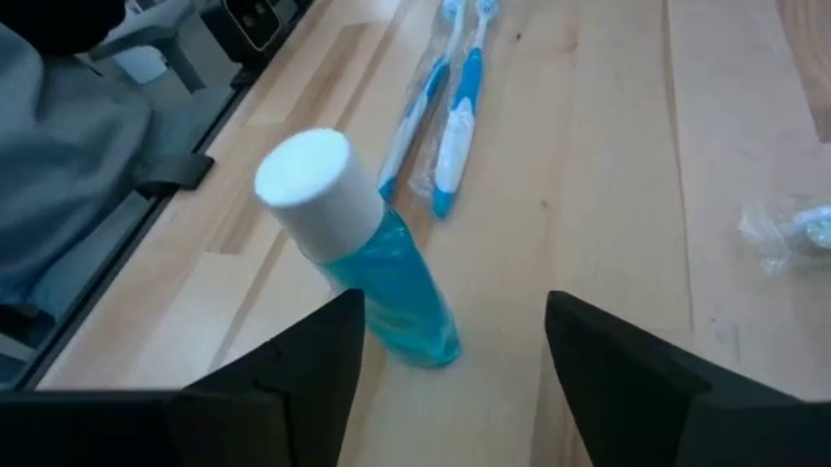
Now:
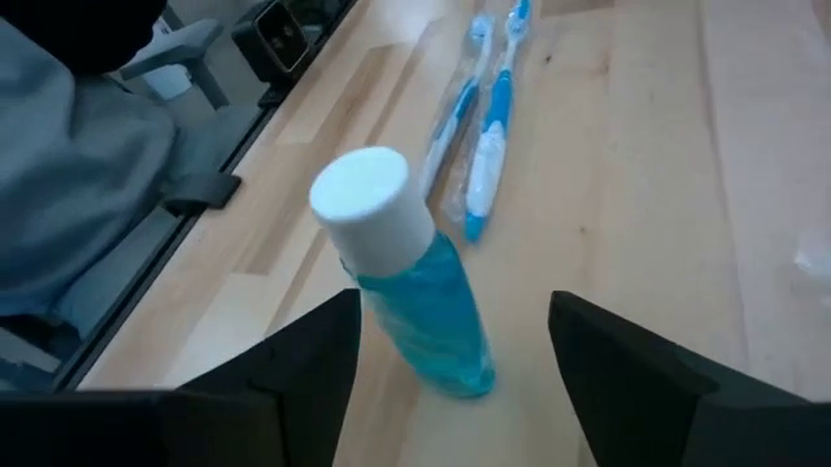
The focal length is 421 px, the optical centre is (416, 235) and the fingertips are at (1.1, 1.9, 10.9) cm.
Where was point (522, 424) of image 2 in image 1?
[484, 390]
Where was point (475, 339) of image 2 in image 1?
[435, 311]
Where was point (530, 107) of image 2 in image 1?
[499, 83]
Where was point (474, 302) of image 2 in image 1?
[430, 276]
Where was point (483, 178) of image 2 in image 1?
[452, 154]
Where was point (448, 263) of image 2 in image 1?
[400, 241]
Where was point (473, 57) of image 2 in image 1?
[444, 35]
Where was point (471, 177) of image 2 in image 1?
[440, 153]
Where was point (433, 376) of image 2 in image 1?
[397, 348]
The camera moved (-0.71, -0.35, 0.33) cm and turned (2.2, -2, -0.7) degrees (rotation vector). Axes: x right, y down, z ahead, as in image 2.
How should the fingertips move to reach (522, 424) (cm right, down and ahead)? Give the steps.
In image 1: (484, 390)
Lens distortion: small
Corrected for the turn = (484, 390) rotated by (-2.2, 2, 0.7) degrees = (498, 411)
Shift in x = 498 - 522 = -24 px
Pixels from centre = 498 - 416 = 82 px
Depth = (focal length · move right - pixels from centre · move ahead) / shift = (421 · (-0.71) - 82 · 0.33) / (-24) = (-298.91 - 27.06) / (-24) = -325.97 / (-24) = 13.6 cm
Right of the camera = (x - centre x) · depth / focal length = (522 - 416) · 13.6 / 421 = 3.4 cm
Down from the camera = (y - centre y) · depth / focal length = (424 - 235) · 13.6 / 421 = 6.1 cm
Offset = (right, down, depth) - fingertips = (3.4, 6.1, 13.6) - (1.1, 1.9, 10.9) = (2.3, 4.2, 2.7) cm
If I closed now, would that point be between the fingertips? no
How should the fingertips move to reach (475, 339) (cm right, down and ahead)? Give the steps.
In image 1: (435, 311)
Lens distortion: small
Corrected for the turn = (435, 311) rotated by (-2.2, 2, 0.7) degrees = (449, 328)
Shift in x = 449 - 475 = -26 px
Pixels from centre = 449 - 416 = 33 px
Depth = (focal length · move right - pixels from centre · move ahead) / shift = (421 · (-0.71) - 33 · 0.33) / (-26) = (-298.91 - 10.89) / (-26) = -309.8 / (-26) = 11.9 cm
Right of the camera = (x - centre x) · depth / focal length = (475 - 416) · 11.9 / 421 = 1.7 cm
Down from the camera = (y - centre y) · depth / focal length = (339 - 235) · 11.9 / 421 = 2.9 cm
Offset = (right, down, depth) - fingertips = (1.7, 2.9, 11.9) - (1.1, 1.9, 10.9) = (0.6, 1.0, 1.0) cm
If I closed now, would that point be between the fingertips? maybe
